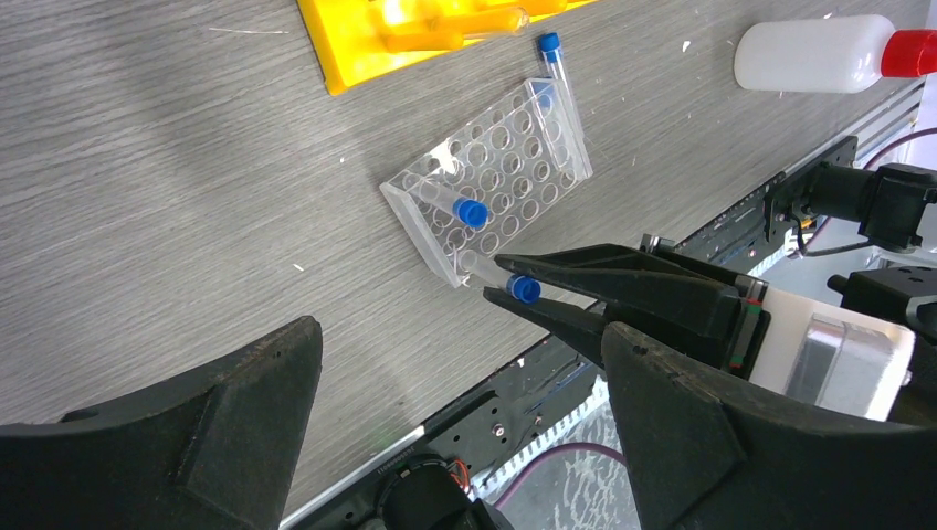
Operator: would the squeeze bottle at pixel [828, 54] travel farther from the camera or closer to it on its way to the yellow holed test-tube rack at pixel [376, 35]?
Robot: Closer
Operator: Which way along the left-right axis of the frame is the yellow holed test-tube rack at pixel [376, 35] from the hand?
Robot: Left
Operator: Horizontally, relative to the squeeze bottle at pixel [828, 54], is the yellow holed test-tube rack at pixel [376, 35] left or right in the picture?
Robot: Left
